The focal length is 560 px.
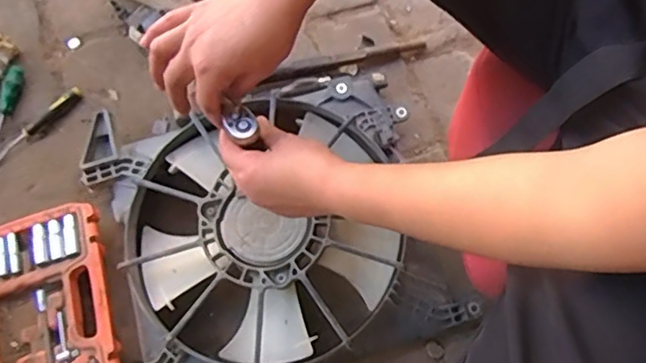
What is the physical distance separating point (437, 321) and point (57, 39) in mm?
674

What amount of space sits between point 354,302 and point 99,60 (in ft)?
1.681

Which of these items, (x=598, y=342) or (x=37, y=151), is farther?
(x=37, y=151)

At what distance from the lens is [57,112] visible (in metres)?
0.826

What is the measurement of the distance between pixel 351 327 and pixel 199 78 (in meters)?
0.355

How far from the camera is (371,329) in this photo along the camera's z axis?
65.2cm

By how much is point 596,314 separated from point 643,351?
2.8cm

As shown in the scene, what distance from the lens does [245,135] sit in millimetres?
499

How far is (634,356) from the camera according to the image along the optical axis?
26.5cm

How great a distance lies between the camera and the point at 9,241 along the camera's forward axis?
730mm

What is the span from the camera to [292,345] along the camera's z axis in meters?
0.652

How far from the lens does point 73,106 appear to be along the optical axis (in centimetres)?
82.7

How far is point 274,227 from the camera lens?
2.172 feet

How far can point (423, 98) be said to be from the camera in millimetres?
802

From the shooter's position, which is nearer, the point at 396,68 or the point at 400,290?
the point at 400,290

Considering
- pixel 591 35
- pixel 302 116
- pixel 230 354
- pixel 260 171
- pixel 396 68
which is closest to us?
pixel 591 35

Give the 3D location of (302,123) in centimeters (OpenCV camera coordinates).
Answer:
(-2.4, -7.4, 73.1)

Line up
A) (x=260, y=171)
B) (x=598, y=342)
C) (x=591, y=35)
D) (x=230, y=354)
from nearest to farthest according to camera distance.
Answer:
1. (x=598, y=342)
2. (x=591, y=35)
3. (x=260, y=171)
4. (x=230, y=354)

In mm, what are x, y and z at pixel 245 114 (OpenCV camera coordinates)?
(-66, -58, 502)

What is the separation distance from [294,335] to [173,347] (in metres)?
0.135

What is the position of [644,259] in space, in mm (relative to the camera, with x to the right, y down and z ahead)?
(165, 40, 272)

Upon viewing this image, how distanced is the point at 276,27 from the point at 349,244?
29.1 centimetres

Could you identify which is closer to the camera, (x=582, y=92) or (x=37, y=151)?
(x=582, y=92)
